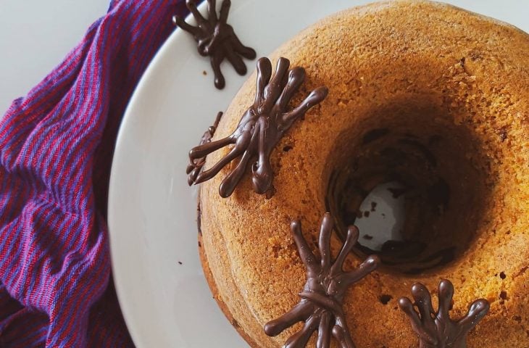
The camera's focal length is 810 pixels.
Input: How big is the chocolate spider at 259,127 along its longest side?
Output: 80 millimetres
